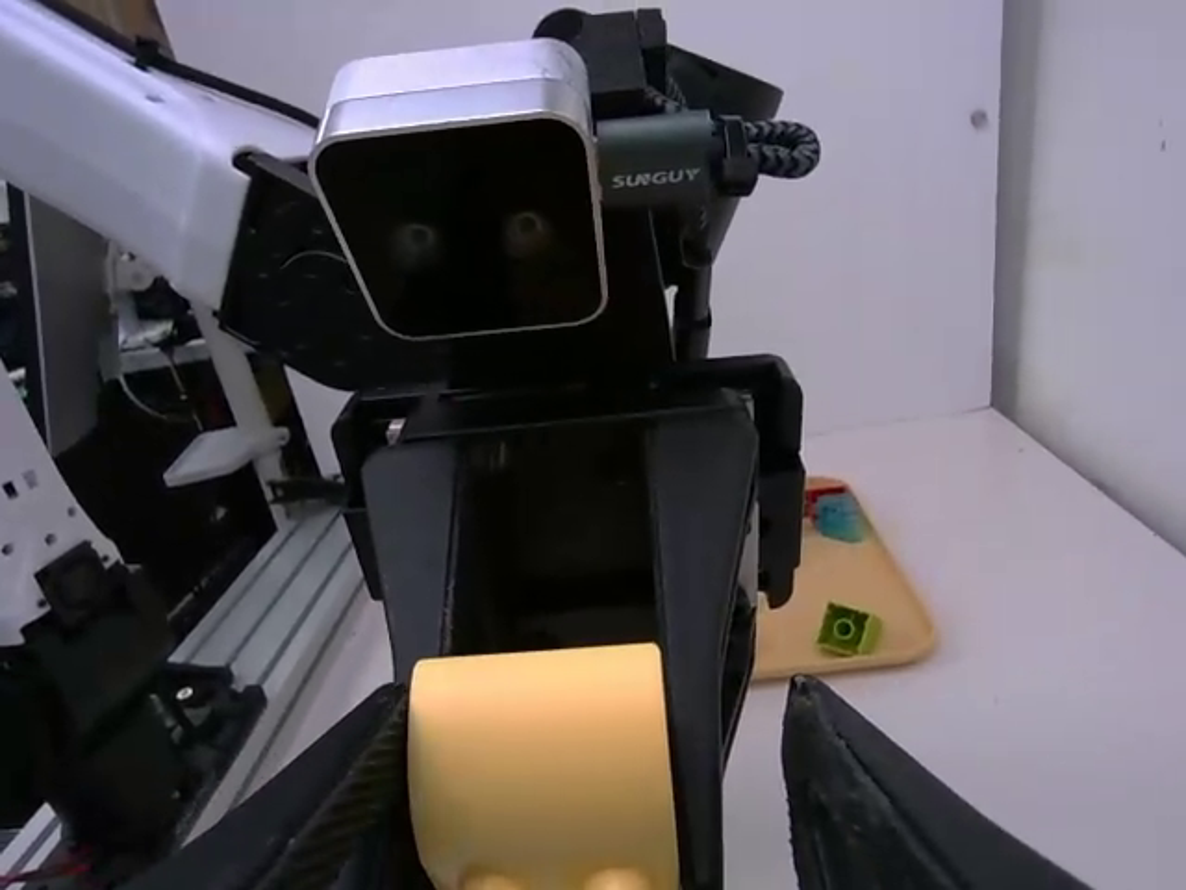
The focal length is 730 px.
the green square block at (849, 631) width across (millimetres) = 39
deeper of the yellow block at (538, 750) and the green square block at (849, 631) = green square block
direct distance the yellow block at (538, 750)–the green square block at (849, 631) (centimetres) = 46.7
